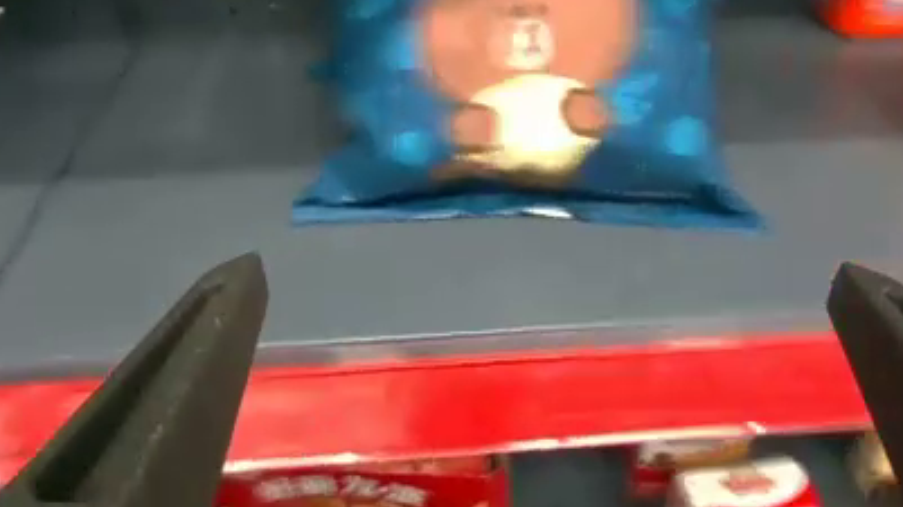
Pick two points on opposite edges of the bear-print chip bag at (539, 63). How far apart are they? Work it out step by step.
True size: about 16.1 cm
Edges: (329, 63), (710, 63)
Size in pixels = 710 - 329 = 381 px
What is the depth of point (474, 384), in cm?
28.3
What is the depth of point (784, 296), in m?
0.302
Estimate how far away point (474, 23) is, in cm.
28.0
